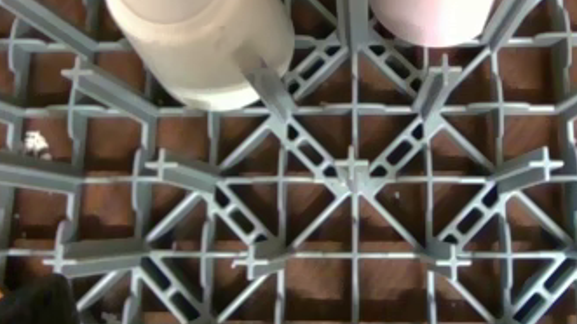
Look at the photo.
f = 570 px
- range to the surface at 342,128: 12.0 inches
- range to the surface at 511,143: 11.6 inches
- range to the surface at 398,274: 11.7 inches
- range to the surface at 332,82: 12.1 inches
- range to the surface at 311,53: 11.9 inches
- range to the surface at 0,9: 13.6 inches
